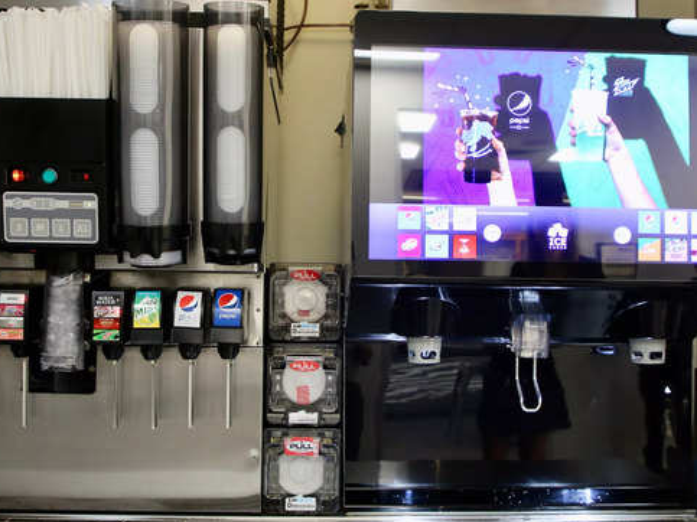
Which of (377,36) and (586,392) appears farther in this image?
(586,392)

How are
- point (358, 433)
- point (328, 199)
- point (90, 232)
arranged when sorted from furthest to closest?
point (328, 199) → point (358, 433) → point (90, 232)

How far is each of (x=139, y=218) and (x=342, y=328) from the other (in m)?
0.52

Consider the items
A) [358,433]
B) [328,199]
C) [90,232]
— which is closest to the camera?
[90,232]

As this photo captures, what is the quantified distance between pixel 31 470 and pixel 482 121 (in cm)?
121

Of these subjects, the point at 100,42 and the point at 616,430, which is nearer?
the point at 100,42

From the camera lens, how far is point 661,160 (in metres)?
1.35

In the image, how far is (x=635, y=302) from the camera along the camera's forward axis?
147 centimetres

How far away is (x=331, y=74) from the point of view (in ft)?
6.40

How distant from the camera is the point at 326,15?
6.41 feet

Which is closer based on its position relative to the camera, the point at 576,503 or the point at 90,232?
the point at 90,232

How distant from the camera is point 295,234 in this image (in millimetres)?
1925

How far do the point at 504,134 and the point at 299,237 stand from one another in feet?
2.53

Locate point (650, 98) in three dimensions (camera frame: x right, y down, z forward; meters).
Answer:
(0.60, -0.33, 1.36)

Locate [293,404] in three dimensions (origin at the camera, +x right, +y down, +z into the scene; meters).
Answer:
(-0.12, 0.32, 1.48)

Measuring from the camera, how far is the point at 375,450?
5.12 ft

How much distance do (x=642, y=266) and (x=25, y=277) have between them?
130cm

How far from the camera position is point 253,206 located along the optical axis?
1309 mm

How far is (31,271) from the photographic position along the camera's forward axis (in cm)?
143

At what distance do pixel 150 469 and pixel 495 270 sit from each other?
33.6 inches

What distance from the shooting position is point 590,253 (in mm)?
1325

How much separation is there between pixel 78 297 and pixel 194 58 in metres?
0.57

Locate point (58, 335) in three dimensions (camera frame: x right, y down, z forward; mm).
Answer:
(-608, 156, 1349)
